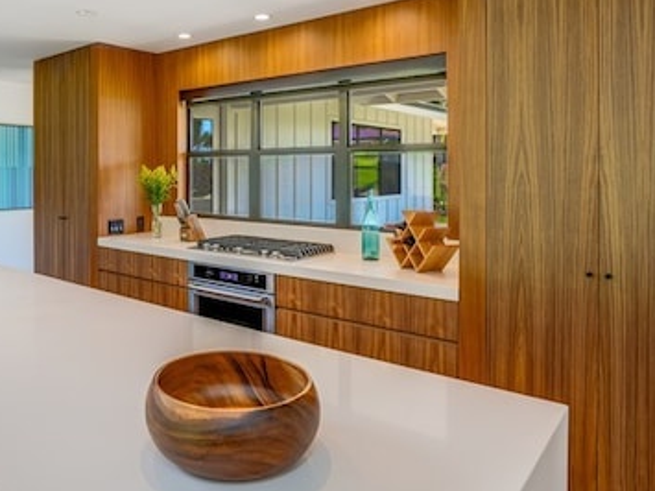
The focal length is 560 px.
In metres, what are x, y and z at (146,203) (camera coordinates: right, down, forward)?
(-1.40, -0.32, 4.15)

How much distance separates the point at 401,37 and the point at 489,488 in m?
2.53

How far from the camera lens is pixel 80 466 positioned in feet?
3.20

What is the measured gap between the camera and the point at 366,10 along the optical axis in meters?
3.12

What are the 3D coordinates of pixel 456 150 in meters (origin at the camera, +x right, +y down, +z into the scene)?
(0.57, -0.45, 2.69)

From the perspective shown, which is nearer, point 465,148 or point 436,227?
point 465,148

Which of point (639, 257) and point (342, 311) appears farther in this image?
point (342, 311)

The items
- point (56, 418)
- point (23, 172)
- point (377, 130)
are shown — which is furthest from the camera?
point (23, 172)

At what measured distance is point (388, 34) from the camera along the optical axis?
121 inches

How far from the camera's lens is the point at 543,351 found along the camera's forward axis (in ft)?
7.60

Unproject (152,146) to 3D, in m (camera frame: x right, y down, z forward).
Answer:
(-1.36, -0.76, 4.14)

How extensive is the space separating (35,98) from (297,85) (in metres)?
2.28

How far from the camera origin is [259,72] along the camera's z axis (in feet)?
11.8

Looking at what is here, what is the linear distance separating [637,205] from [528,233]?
353 millimetres

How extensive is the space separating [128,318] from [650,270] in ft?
5.77

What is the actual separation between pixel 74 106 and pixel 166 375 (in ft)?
11.0

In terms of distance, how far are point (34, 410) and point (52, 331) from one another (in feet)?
1.98

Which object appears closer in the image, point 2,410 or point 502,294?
point 2,410

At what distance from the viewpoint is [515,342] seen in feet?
7.78

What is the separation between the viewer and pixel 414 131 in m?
3.37

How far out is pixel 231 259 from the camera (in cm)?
311

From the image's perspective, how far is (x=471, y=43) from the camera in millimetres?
2335

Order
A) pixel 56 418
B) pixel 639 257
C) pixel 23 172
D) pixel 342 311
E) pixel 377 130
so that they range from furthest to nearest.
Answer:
pixel 23 172 > pixel 377 130 > pixel 342 311 > pixel 639 257 > pixel 56 418
